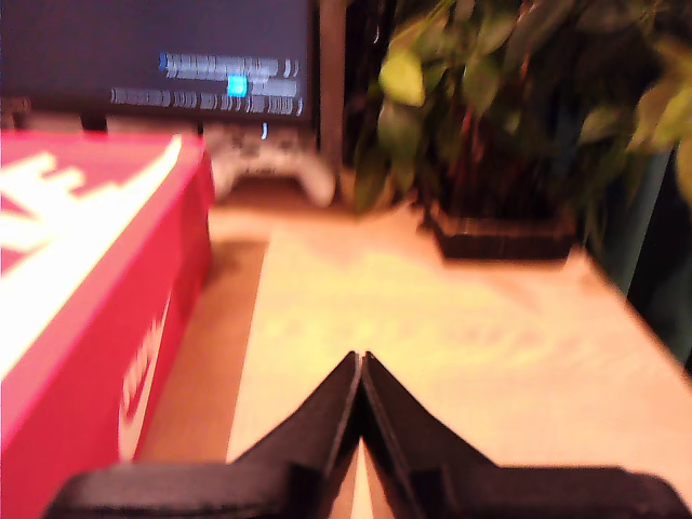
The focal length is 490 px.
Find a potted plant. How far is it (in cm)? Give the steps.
Pixel: (501, 112)
Opposite edges: (361, 129), (651, 129)
Span in pixels = 651 − 361 = 290 px
Actual span ≈ 24.8 cm
Distance = focal length × actual span / span in pixels = 490 × 24.8 / 290 = 41.9 cm
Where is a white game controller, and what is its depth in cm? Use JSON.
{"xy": [236, 161], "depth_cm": 56.6}
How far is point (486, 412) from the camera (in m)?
0.309
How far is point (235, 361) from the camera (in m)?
0.341
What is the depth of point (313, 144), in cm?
58.5
